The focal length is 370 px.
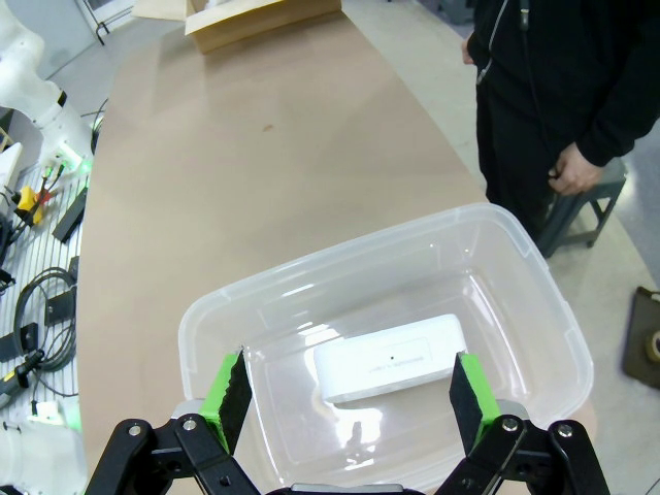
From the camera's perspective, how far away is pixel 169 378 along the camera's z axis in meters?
0.398

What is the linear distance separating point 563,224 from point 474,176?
0.575 metres

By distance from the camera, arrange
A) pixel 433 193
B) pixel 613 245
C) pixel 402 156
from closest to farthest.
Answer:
pixel 433 193
pixel 402 156
pixel 613 245

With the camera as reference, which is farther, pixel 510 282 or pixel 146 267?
pixel 146 267

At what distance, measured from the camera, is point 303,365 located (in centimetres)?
38.7

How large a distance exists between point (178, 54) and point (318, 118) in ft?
1.614

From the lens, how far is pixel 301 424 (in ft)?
1.170

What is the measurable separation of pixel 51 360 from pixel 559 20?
1065 millimetres

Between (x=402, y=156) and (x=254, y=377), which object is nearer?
(x=254, y=377)

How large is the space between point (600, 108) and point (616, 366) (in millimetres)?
1124

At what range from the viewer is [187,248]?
0.482m

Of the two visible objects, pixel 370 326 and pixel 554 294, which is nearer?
pixel 554 294

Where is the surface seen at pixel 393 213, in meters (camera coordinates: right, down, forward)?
(0.078, -0.054, 0.458)

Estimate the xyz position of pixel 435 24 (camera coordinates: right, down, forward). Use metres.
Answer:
(0.740, -1.635, 2.201)

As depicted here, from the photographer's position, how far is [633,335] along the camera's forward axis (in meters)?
1.112

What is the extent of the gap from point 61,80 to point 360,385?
431.3 cm

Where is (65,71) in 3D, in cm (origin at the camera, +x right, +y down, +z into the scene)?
(-290.1, -203.7, 300.1)

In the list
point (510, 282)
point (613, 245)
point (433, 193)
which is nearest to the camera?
point (510, 282)

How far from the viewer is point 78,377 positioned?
1.355 feet

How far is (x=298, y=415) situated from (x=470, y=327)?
0.203 m

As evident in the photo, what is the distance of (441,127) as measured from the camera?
1.703 m

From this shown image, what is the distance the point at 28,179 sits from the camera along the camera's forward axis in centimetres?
89.3

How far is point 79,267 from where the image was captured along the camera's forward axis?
0.502m
